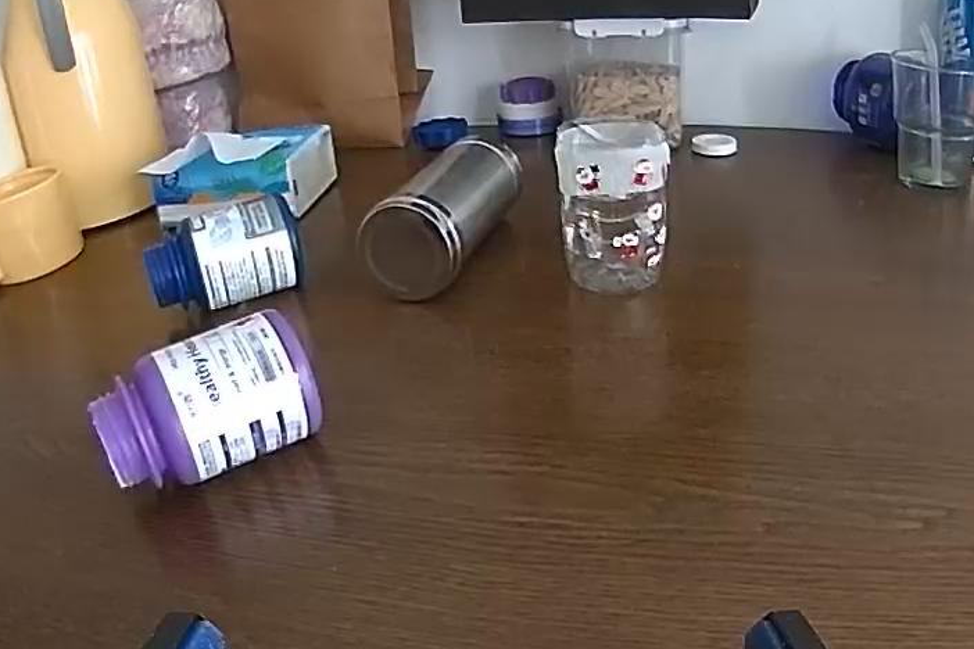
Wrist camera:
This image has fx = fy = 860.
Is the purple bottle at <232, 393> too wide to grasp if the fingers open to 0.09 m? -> No
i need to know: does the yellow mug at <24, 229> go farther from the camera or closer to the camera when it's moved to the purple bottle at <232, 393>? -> closer
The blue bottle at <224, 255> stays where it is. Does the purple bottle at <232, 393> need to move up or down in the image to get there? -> up
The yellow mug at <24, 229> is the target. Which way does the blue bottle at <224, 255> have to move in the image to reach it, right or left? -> left
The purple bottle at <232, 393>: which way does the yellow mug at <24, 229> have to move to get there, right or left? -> right
